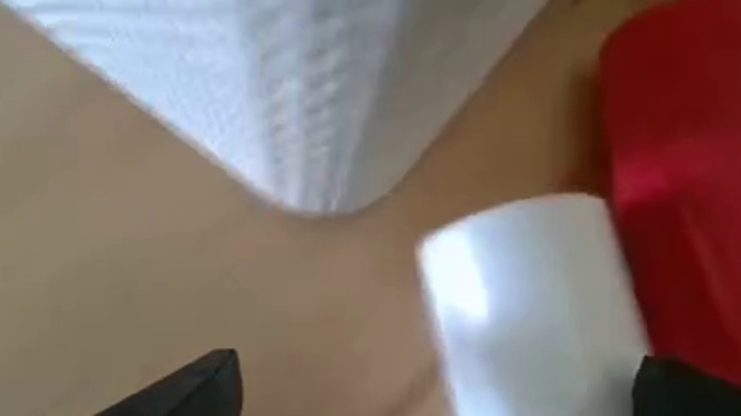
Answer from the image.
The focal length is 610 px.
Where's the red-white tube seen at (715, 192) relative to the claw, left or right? I'm going with right.
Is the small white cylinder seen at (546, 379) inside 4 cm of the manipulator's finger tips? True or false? true
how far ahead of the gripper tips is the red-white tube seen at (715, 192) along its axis The red-white tube seen at (715, 192): 2.8 cm.
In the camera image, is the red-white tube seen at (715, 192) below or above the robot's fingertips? In the camera image, the red-white tube seen at (715, 192) is above the robot's fingertips.
